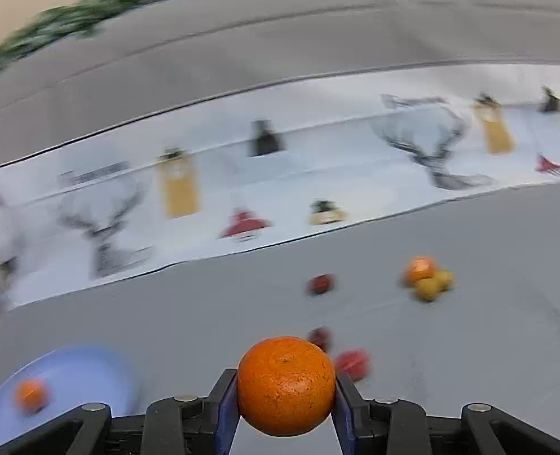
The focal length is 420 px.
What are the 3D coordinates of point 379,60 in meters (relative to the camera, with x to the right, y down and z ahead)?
(0.185, -0.321, 0.744)

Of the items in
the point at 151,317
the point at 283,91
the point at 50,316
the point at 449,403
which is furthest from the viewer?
the point at 283,91

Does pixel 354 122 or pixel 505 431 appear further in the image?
pixel 354 122

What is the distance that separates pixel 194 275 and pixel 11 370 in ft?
1.02

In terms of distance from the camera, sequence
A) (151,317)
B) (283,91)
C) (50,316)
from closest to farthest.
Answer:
(151,317)
(50,316)
(283,91)

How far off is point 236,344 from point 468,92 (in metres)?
0.66

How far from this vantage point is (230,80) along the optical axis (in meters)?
0.74

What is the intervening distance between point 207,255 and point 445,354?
16.45 inches

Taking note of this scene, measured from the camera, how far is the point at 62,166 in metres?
0.73

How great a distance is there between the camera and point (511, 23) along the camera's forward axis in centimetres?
73.2

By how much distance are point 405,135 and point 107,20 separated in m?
0.63

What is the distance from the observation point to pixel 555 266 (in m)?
0.46

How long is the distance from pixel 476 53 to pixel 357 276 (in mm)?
555

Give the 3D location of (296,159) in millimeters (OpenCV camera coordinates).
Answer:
(30, -124, 757)

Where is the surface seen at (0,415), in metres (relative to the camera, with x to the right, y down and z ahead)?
(-0.329, 0.206, 0.375)

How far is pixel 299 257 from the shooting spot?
0.61 metres

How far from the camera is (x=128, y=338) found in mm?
506

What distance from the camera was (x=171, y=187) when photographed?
752mm

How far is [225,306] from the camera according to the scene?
0.53 metres

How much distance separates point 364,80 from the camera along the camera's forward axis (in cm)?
74.8

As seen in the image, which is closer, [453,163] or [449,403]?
[449,403]

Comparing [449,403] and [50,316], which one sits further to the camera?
[50,316]

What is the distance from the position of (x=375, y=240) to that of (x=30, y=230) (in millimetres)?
627
